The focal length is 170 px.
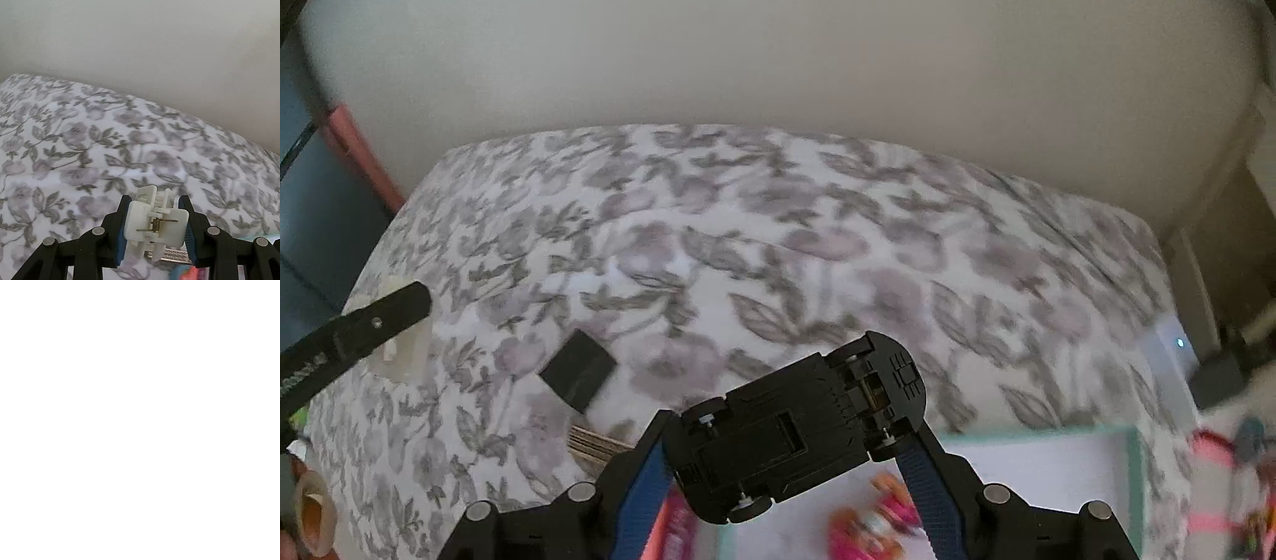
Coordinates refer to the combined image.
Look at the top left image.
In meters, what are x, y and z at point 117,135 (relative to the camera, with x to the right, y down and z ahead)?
(-0.049, -0.010, 0.368)

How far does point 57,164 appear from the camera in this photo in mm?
299

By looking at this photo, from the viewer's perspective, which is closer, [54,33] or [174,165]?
[174,165]

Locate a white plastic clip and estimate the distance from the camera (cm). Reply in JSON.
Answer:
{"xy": [155, 227], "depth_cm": 8.3}

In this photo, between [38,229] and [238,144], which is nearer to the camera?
[38,229]

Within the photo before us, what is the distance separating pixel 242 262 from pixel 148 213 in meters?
0.06

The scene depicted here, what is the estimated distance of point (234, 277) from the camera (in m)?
0.04

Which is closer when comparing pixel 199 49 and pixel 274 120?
pixel 199 49

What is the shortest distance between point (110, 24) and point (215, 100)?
0.37m

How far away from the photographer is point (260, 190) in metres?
0.30

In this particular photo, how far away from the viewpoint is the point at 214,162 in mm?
352

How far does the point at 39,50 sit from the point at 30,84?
0.455 feet

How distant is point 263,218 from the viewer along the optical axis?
26.6 centimetres

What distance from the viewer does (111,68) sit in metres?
0.47

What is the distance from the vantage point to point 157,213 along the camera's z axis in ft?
0.28

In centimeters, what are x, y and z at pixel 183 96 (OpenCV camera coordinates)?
(12.3, -12.9, 45.7)

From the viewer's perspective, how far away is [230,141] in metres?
0.41

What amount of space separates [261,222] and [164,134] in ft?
1.01

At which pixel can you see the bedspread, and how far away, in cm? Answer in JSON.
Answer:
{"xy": [46, 175], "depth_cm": 27.2}
